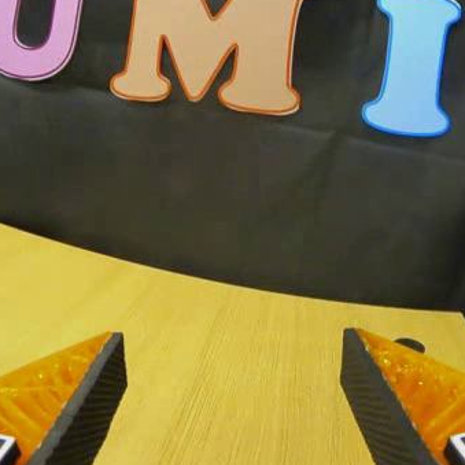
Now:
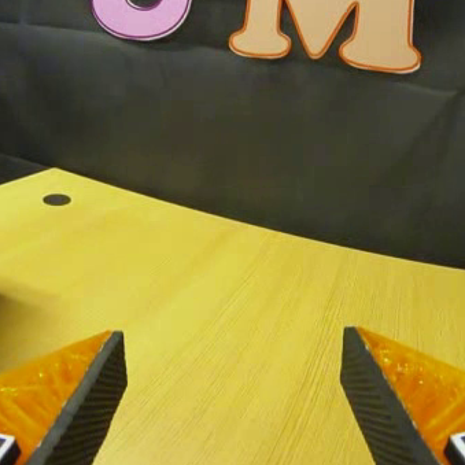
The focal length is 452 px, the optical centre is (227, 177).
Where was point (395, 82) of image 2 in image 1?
[274, 124]
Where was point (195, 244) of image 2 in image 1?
[76, 287]
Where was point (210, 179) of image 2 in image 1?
[94, 219]
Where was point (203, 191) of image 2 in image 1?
[88, 231]
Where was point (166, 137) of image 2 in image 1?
[51, 178]
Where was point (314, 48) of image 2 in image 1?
[194, 91]
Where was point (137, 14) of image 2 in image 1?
[24, 53]
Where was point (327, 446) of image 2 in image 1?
out of view
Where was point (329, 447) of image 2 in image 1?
out of view
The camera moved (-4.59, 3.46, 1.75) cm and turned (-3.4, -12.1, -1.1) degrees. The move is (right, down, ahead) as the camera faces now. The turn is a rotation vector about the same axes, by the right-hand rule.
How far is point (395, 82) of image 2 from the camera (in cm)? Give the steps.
In image 1: (274, 124)
Lens distortion: too large to triangulate
Depth ≈ 73.4 cm
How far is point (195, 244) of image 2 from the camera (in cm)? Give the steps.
In image 1: (76, 287)
Lens distortion: too large to triangulate
Depth ≈ 69.0 cm
